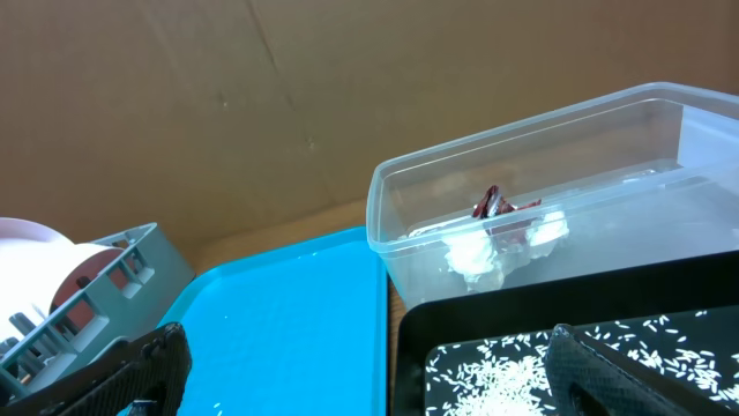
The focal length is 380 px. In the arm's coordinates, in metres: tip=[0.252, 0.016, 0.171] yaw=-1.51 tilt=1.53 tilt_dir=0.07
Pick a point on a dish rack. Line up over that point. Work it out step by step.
Dish rack: at (58, 348)
Going straight down, the gripper lands: below the picture
Offset right in the picture ≈ -0.381 m
Offset up in the picture ≈ 0.208 m
Picture right, in the arm's axes = (cos(yaw), sin(yaw)) = (cos(-1.51), sin(-1.51)) = (0.061, -0.998)
Picture up, in the arm's axes = (-sin(yaw), cos(yaw)) = (0.998, 0.061)
Move = offset right * picture right + offset up * picture up = -0.381 * (0.061, -0.998) + 0.208 * (0.998, 0.061) = (0.184, 0.393) m
Goal = tip + move = (0.252, 0.016) + (0.184, 0.393) = (0.436, 0.409) m
Length of the move = sqrt(0.184^2 + 0.393^2) = 0.434 m
Lined up to begin with (within 0.02 m)? 0.434 >= 0.02, so no
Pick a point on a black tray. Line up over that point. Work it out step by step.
Black tray: at (684, 284)
Going straight down, the gripper lands: below the picture
Offset right in the picture ≈ 0.180 m
Offset up in the picture ≈ 0.142 m
Picture right, in the arm's axes = (cos(yaw), sin(yaw)) = (cos(-1.51), sin(-1.51)) = (0.061, -0.998)
Picture up, in the arm's axes = (-sin(yaw), cos(yaw)) = (0.998, 0.061)
Move = offset right * picture right + offset up * picture up = 0.180 * (0.061, -0.998) + 0.142 * (0.998, 0.061) = (0.153, -0.171) m
Goal = tip + move = (0.252, 0.016) + (0.153, -0.171) = (0.405, -0.155) m
Length of the move = sqrt(0.153^2 + (-0.171)^2) = 0.229 m
Lined up to begin with (within 0.02 m)? 0.229 >= 0.02, so no
